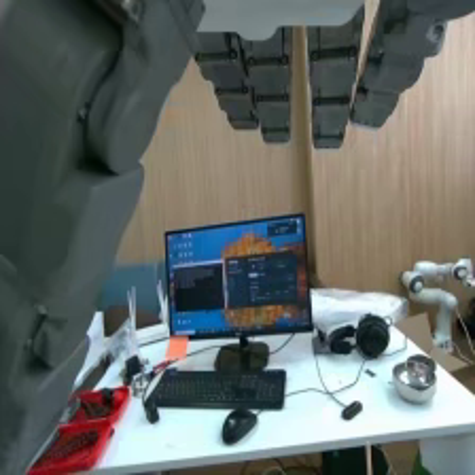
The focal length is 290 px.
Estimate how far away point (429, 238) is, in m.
2.574
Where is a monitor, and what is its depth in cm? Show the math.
Position in the image: (242, 278)
Opposite edges: (167, 288), (309, 279)
Apparent size = √((309 − 167)² + (288 − 279)²) = 142 px
Real size ≈ 53.7 cm
Depth = focal length × real size / apparent size = 290 × 53.7 / 142 = 109.7 cm
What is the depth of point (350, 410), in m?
0.774
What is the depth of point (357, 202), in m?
2.522
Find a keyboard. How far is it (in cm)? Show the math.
Position in the image: (204, 389)
Opposite edges: (155, 388), (285, 390)
Apparent size = √((285 − 155)² + (390 − 388)²) = 130 px
Real size ≈ 43.3 cm
Depth = focal length × real size / apparent size = 290 × 43.3 / 130 = 96.6 cm
